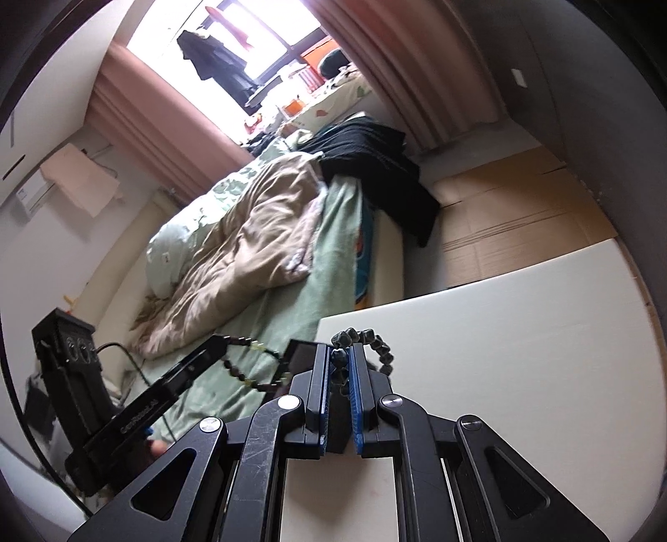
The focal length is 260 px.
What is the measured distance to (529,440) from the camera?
142 millimetres

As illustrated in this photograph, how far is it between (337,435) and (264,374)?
210 mm

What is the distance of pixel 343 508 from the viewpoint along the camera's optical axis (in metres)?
0.199

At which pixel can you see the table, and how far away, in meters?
(521, 355), 0.192 meters

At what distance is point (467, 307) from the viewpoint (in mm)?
260

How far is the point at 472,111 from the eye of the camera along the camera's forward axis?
1.066 metres

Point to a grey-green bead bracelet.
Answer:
[377, 340]

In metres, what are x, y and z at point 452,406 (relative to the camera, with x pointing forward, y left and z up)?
(0.210, -0.110, -0.115)

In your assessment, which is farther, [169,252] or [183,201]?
[183,201]

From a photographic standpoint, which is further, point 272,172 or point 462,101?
point 462,101

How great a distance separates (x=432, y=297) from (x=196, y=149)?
2020 millimetres

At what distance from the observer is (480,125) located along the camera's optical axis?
1167mm

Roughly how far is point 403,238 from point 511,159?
694mm

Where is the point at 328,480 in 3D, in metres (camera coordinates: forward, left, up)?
(0.231, 0.010, -0.220)

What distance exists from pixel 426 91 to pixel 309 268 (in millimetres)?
1279

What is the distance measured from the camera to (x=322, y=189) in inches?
27.73

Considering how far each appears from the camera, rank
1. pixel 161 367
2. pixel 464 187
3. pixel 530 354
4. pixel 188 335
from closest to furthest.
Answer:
pixel 530 354
pixel 188 335
pixel 161 367
pixel 464 187

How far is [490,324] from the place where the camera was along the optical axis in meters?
0.231

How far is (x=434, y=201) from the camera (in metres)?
1.008
